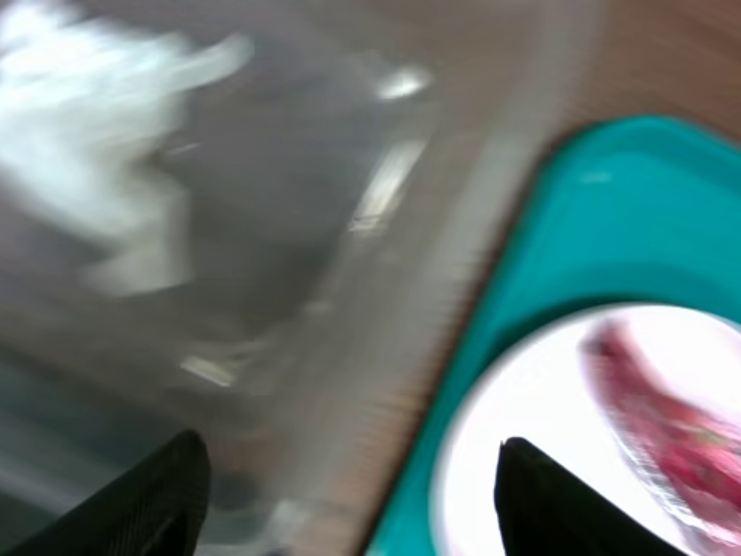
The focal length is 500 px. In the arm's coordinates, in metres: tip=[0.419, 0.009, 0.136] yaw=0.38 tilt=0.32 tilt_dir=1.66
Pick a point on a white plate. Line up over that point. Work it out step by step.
White plate: pixel (718, 368)
Going straight down, the gripper lands at: (323, 305)
Offset right in the image ≈ 0.193 m
Offset up in the image ≈ -0.030 m
Image right, in the arm's axes = (cos(yaw), sin(yaw)) = (cos(0.38), sin(0.38)) = (0.929, 0.371)
Image up, in the arm's axes = (-sin(yaw), cos(yaw)) = (-0.371, 0.929)
Move = offset right × image right + offset up × image up = 0.193 × (0.929, 0.371) + (-0.030) × (-0.371, 0.929) = (0.190, 0.044) m
New position = tip + move = (0.419, 0.009) + (0.190, 0.044) = (0.609, 0.053) m
Length of the move = √(0.190² + 0.044²) = 0.195 m
Lined up already (within 0.02 m)? 0.195 ≥ 0.02, so no
